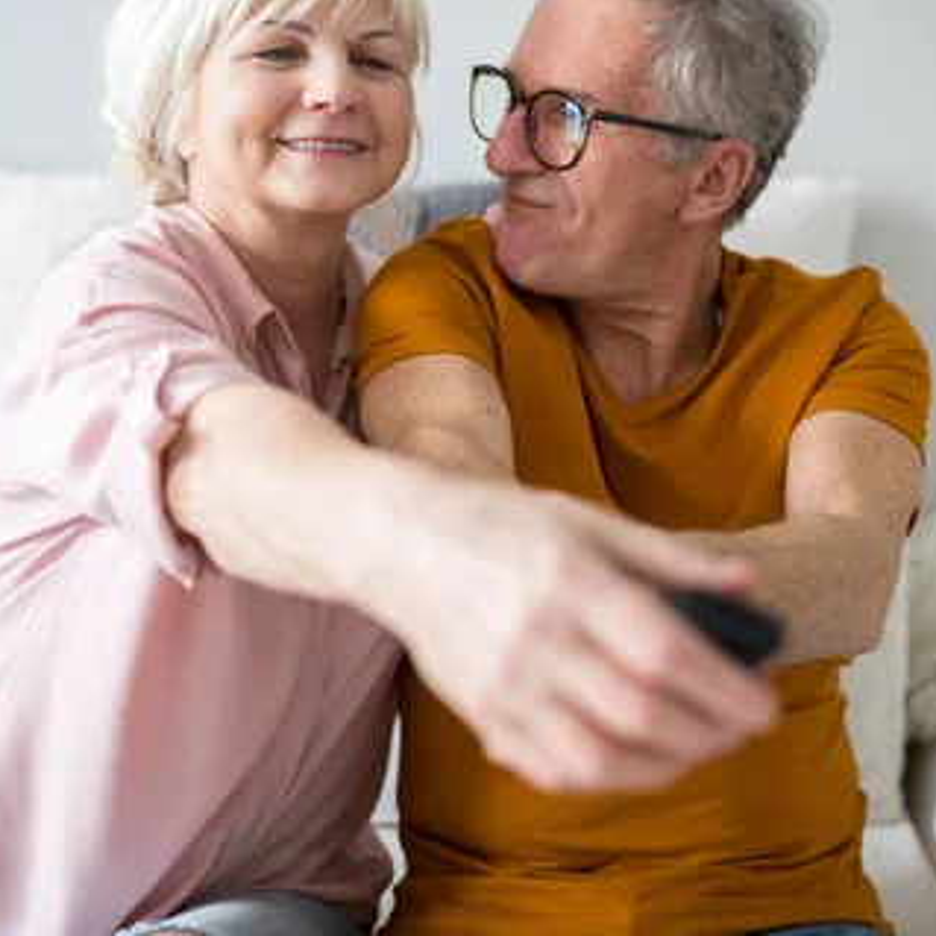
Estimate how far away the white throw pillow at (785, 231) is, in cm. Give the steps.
Endpoints: (727, 235), (854, 235)
Actual size ~ 18.4 cm
Size in the image = 854 - 727 = 127 px
Focal length ~ 1580 px
Distance from the camera = focal length * actual size / size in the image = 1580 * 18.4 / 127 = 228.9 cm
